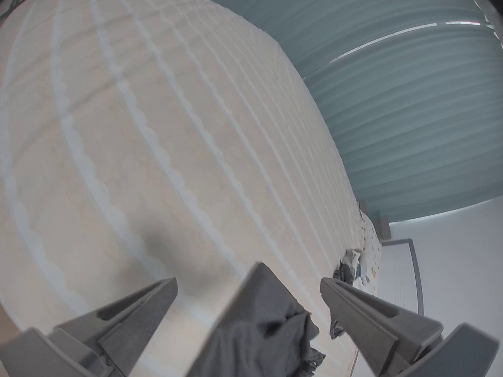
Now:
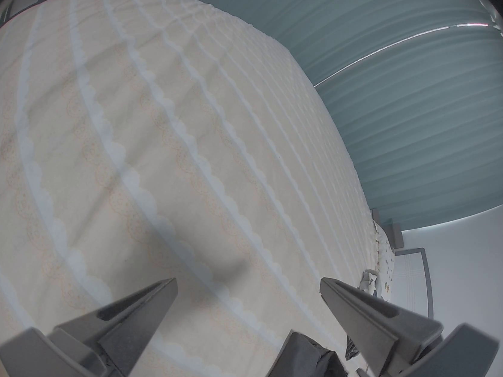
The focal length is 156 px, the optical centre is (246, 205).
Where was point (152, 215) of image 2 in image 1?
[131, 104]
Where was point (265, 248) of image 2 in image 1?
[227, 162]
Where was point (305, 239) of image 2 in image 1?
[273, 177]
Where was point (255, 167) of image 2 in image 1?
[225, 103]
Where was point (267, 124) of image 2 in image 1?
[242, 81]
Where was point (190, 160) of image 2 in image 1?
[169, 83]
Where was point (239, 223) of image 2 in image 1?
[202, 132]
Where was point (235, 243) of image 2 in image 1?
[196, 145]
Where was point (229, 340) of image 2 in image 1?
[176, 233]
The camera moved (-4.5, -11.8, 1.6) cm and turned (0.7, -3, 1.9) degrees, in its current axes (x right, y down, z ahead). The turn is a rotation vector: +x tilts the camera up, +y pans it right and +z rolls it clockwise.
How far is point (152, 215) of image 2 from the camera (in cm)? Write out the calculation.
Same point in image 1: (131, 104)
Lens distortion: too large to triangulate
Estimated depth ≈ 12.6 cm
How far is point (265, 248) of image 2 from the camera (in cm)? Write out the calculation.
Same point in image 1: (227, 162)
Lens distortion: small
Corrected for the turn = (227, 162) rotated by (-0.7, 3, -1.9) degrees = (234, 165)
Shift in y = 165 - 248 = -83 px
Pixels from centre = 165 - 205 = -40 px
Depth = (focal length * move down - pixels from centre * move ahead) / shift = (156 * (-11.8) - (-40) * 1.6) / (-83) = (-1840.8 - (-64)) / (-83) = -1776.8 / (-83) = 21.4 cm
